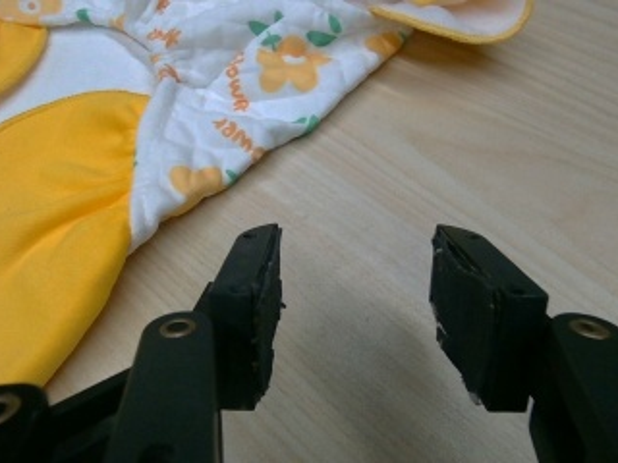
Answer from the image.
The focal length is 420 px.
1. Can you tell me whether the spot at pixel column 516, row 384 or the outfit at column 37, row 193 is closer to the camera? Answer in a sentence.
Between the spot at pixel column 516, row 384 and the outfit at column 37, row 193, the one more in the foreground is the spot at pixel column 516, row 384.
